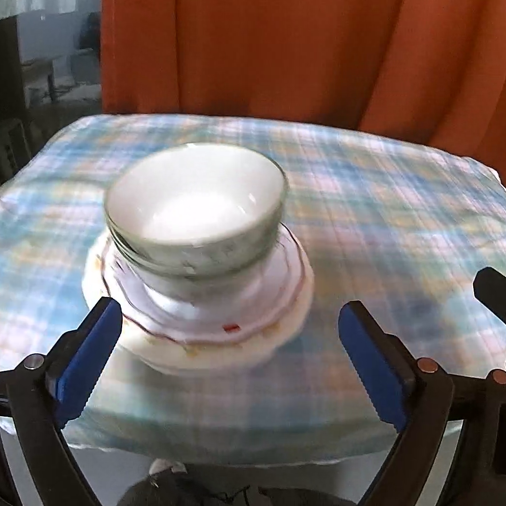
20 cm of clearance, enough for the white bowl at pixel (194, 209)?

yep

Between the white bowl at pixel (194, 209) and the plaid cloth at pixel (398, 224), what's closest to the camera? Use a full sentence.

In the comparison between the white bowl at pixel (194, 209) and the plaid cloth at pixel (398, 224), the closer to the camera is the white bowl.

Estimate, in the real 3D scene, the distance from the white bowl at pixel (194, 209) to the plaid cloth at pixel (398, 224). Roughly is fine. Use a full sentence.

A straight line from the white bowl at pixel (194, 209) to the plaid cloth at pixel (398, 224) would be 33 cm long.

